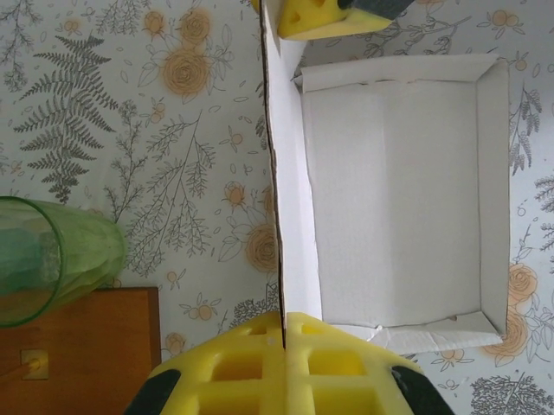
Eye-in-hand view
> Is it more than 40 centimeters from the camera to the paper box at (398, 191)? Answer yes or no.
no
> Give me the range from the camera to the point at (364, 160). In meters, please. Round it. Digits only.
0.27
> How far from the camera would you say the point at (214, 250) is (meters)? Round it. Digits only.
0.29
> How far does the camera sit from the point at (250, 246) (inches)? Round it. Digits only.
11
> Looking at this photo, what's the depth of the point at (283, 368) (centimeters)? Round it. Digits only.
6
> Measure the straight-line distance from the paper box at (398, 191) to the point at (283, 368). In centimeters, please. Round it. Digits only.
23
